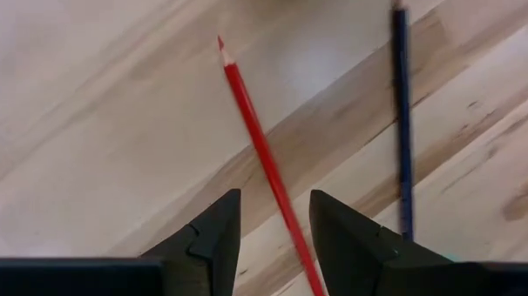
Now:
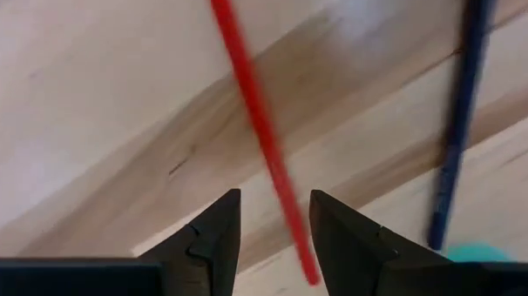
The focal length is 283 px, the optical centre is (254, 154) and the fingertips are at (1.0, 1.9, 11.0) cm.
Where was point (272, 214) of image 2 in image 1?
[285, 246]
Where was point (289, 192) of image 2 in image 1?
[297, 227]
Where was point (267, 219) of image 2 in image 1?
[281, 251]
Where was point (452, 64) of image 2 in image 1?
[393, 128]
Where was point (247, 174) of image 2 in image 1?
[265, 216]
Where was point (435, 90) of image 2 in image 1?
[385, 146]
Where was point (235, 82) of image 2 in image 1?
[254, 149]
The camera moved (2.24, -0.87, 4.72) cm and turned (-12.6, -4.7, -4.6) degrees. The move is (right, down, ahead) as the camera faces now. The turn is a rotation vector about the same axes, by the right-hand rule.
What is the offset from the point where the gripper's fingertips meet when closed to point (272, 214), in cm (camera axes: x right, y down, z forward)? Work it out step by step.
Match in image 1: (285, 246)
Lens distortion: small
Corrected for the turn = (285, 246) rotated by (12.6, 4.7, 4.6) degrees = (302, 184)
Disparity in x = 302 - 272 = 30 px
Pixels from centre = 302 - 254 = 48 px
Depth = (focal length * move right - pixels from centre * move ahead) / disparity = (283 * 2.24 - 48 * 4.72) / 30 = (633.92 - 226.56) / 30 = 407.36 / 30 = 13.6 cm
Right of the camera = (x - centre x) * depth / focal length = (272 - 254) * 13.6 / 283 = 0.9 cm
Down from the camera = (y - centre y) * depth / focal length = (214 - 154) * 13.6 / 283 = 2.9 cm
Offset = (right, down, depth) - fingertips = (0.9, 2.9, 13.6) - (1.0, 1.9, 11.0) = (-0.1, 1.0, 2.6) cm
If I closed now, would that point be between the fingertips? no
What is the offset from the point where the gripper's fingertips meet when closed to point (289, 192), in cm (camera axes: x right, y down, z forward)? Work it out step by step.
Match in image 1: (297, 227)
Lens distortion: small
Corrected for the turn = (297, 227) rotated by (12.6, 4.7, 4.6) degrees = (316, 168)
Disparity in x = 316 - 289 = 27 px
Pixels from centre = 316 - 254 = 62 px
Depth = (focal length * move right - pixels from centre * move ahead) / disparity = (283 * 2.24 - 62 * 4.72) / 27 = (633.92 - 292.64) / 27 = 341.28 / 27 = 12.6 cm
Right of the camera = (x - centre x) * depth / focal length = (289 - 254) * 12.6 / 283 = 1.6 cm
Down from the camera = (y - centre y) * depth / focal length = (192 - 154) * 12.6 / 283 = 1.7 cm
Offset = (right, down, depth) - fingertips = (1.6, 1.7, 12.6) - (1.0, 1.9, 11.0) = (0.6, -0.2, 1.6) cm
If I closed now, would that point be between the fingertips? no
